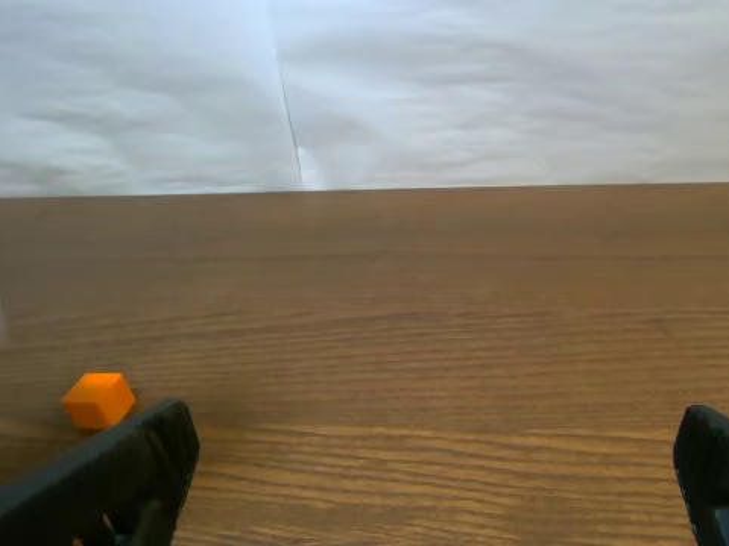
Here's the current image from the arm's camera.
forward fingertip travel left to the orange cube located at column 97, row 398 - 0.166 m
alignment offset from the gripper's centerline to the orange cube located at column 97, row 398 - left by 0.220 m; down by 0.145 m
